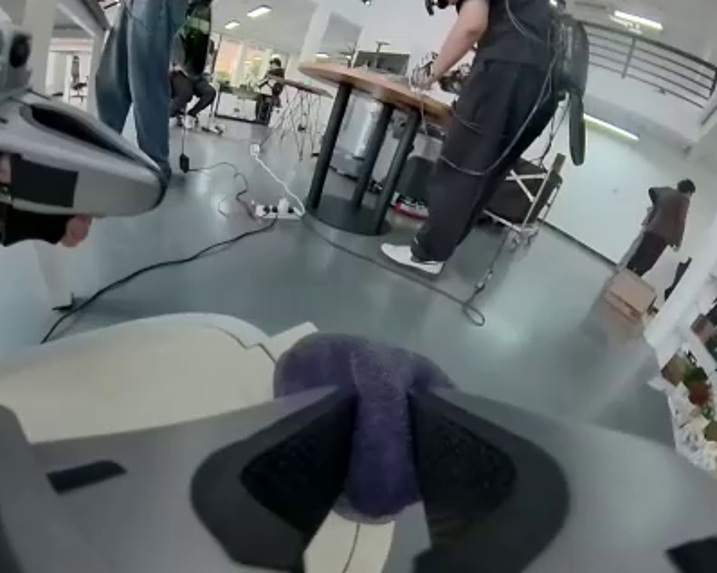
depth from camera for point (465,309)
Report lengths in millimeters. 1139 millimeters
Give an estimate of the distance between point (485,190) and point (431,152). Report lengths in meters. 0.970 meters
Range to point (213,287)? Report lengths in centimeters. 78.5 centimeters
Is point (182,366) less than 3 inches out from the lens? No
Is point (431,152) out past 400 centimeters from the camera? No
